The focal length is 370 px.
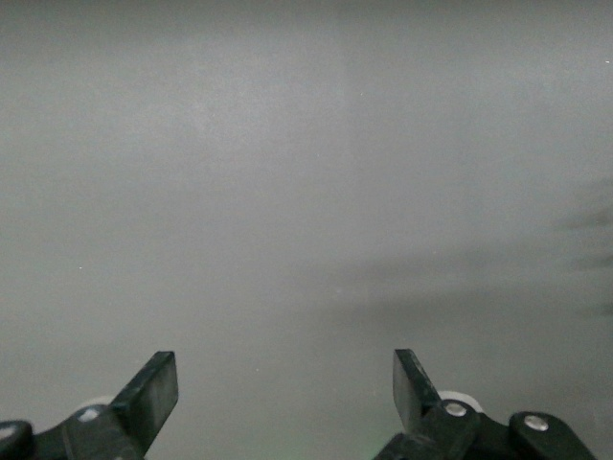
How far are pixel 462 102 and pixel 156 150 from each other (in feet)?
1.46

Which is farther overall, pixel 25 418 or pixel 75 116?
pixel 25 418

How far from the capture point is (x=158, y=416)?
0.13m

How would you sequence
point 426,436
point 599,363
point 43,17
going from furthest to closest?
point 599,363 > point 43,17 > point 426,436

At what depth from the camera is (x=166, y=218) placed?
55.1 cm

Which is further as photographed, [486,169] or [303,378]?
[303,378]

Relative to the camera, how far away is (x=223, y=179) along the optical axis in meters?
0.54

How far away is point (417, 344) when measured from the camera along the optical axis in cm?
58.1

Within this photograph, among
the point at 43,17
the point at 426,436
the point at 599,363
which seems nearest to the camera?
the point at 426,436

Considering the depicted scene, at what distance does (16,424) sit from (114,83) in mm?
533

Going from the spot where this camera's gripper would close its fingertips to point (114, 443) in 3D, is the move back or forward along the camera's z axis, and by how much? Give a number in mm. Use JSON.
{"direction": "back", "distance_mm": 77}

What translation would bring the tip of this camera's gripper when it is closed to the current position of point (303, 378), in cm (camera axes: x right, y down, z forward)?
(0.0, 16.7, 42.5)

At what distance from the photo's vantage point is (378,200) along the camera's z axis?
547 mm

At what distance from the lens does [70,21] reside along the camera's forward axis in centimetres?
50.9

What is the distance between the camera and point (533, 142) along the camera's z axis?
535 millimetres

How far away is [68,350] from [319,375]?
0.40m

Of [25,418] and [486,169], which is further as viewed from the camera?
[25,418]

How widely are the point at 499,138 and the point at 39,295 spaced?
731 millimetres

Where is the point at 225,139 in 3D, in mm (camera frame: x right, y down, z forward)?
(-121, -136, 533)

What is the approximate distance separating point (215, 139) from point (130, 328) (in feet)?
1.05

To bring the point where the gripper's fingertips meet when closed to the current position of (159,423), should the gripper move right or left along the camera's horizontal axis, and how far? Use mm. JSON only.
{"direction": "left", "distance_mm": 45}

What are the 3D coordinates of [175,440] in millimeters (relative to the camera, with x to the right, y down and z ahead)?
(-220, 340, 606)

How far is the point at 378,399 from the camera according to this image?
0.59m

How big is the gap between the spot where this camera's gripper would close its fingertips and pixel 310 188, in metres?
0.40

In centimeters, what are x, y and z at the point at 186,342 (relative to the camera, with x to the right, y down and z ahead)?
(-19.3, 17.0, 58.0)

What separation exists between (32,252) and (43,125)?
0.19 m

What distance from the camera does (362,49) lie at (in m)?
0.52
